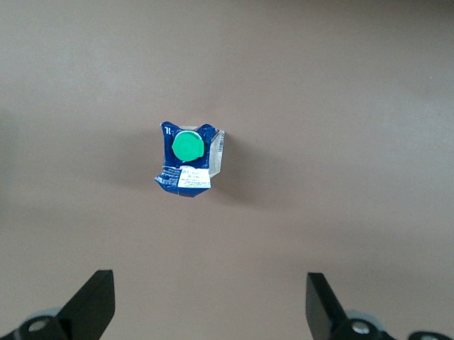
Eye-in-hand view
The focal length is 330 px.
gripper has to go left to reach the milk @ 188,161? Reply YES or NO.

YES.

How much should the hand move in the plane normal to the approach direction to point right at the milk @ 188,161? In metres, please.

0.037 left; 0.038 up

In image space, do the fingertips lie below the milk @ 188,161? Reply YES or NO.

YES.

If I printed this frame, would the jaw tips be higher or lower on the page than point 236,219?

Lower.

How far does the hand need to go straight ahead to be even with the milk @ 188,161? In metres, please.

0.191

